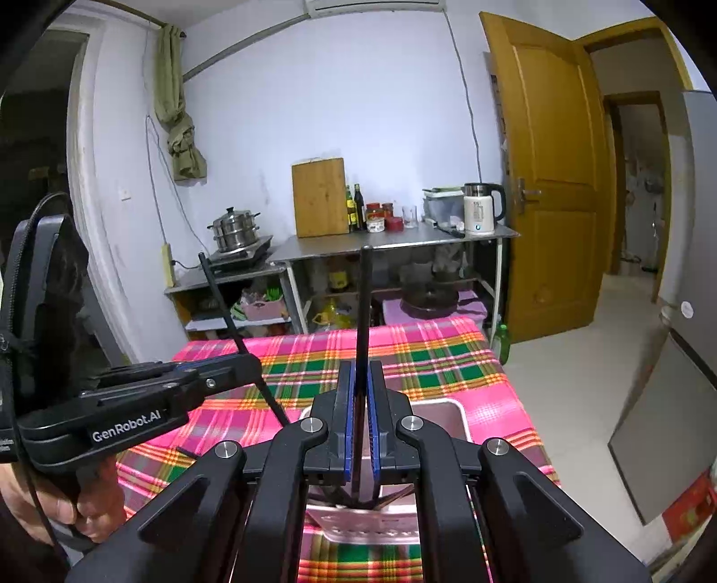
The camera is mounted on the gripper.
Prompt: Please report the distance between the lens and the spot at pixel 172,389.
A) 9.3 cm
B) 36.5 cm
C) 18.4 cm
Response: A)

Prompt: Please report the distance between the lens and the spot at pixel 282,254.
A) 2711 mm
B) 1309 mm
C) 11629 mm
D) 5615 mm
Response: B)

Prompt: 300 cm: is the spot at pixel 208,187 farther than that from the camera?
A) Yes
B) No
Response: B)

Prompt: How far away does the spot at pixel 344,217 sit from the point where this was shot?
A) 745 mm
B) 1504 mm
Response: B)

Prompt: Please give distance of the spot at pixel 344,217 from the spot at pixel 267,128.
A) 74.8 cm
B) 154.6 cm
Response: A)

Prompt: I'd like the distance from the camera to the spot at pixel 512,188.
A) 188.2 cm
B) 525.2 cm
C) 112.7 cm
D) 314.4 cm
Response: C)

